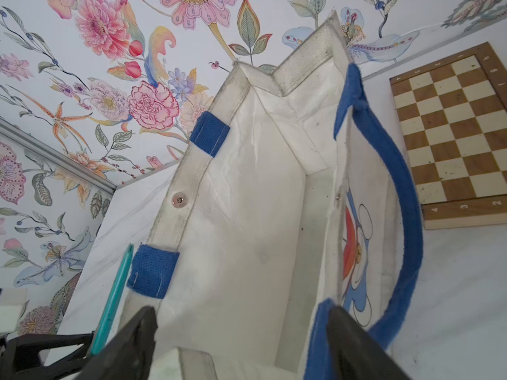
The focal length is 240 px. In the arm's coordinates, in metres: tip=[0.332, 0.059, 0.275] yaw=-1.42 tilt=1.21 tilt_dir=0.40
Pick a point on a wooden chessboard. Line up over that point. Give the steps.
Wooden chessboard: at (484, 135)
Spot straight below the gripper: (371, 366)
Offset right in the image ≈ 0.194 m
Offset up in the image ≈ 0.200 m
Image right, in the arm's axes = (cos(yaw), sin(yaw)) = (cos(-1.42), sin(-1.42)) = (0.150, -0.989)
Image up, in the arm's axes = (-sin(yaw), cos(yaw)) = (0.989, 0.150)
Move = offset right · image right + offset up · image up = 0.194 · (0.150, -0.989) + 0.200 · (0.989, 0.150) = (0.227, -0.162) m
Target = tip + move = (0.332, 0.059) + (0.227, -0.162) = (0.559, -0.103) m
Distance to move = √(0.227² + (-0.162)²) = 0.279 m
Lined up already (within 0.02 m)? 0.279 ≥ 0.02, so no
